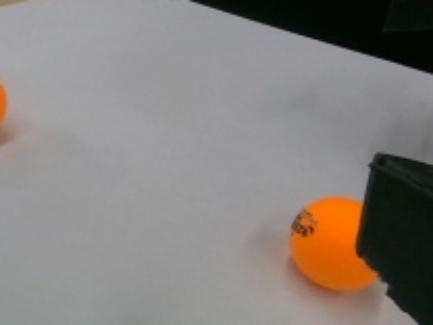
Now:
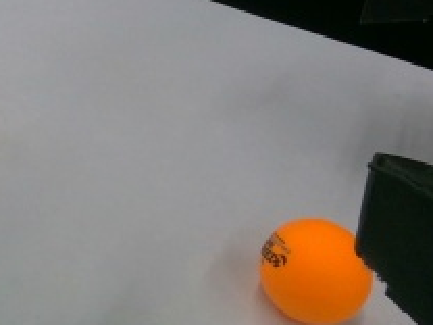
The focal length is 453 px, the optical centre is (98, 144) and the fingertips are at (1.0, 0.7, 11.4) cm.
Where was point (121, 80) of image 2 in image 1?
[158, 85]
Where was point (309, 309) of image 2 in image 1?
[333, 275]
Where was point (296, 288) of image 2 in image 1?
[322, 256]
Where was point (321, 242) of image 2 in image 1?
[344, 215]
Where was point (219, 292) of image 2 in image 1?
[251, 266]
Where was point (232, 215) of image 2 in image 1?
[263, 200]
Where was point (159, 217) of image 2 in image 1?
[197, 200]
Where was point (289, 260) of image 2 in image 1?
[316, 230]
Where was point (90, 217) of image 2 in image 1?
[135, 199]
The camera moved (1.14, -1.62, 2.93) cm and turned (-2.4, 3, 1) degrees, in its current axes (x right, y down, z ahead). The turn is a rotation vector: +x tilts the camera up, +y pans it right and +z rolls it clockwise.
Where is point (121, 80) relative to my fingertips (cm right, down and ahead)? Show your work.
Same point in image 1: (158, 85)
Lens distortion: small
Corrected for the turn = (158, 85) rotated by (2.4, -3, -1) degrees = (133, 65)
Parallax in y = 65 - 80 = -15 px
Pixels from centre = 65 - 144 = -79 px
Depth = (focal length * move down - pixels from centre * move ahead) / parallax = (453 * (-1.62) - (-79) * 2.93) / (-15) = (-733.86 - (-231.47)) / (-15) = -502.39 / (-15) = 33.5 cm
Right of the camera = (x - centre x) * depth / focal length = (121 - 98) * 33.5 / 453 = 1.7 cm
Down from the camera = (y - centre y) * depth / focal length = (80 - 144) * 33.5 / 453 = -4.7 cm
From the fingertips = (right, down, depth) - fingertips = (1.7, -4.7, 33.5) - (1.0, 0.7, 11.4) = (0.7, -5.4, 22.1) cm
Between the fingers? no
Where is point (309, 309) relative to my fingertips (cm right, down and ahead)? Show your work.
Same point in image 1: (333, 275)
Lens distortion: small
Corrected for the turn = (333, 275) rotated by (2.4, -3, -1) degrees = (303, 248)
Parallax in y = 248 - 309 = -61 px
Pixels from centre = 248 - 144 = 104 px
Depth = (focal length * move down - pixels from centre * move ahead) / parallax = (453 * (-1.62) - 104 * 2.93) / (-61) = (-733.86 - 304.72) / (-61) = -1038.58 / (-61) = 17.0 cm
Right of the camera = (x - centre x) * depth / focal length = (309 - 98) * 17.0 / 453 = 7.9 cm
Down from the camera = (y - centre y) * depth / focal length = (309 - 144) * 17.0 / 453 = 6.2 cm
From the fingertips = (right, down, depth) - fingertips = (7.9, 6.2, 17.0) - (1.0, 0.7, 11.4) = (6.9, 5.5, 5.6) cm
Between the fingers? no
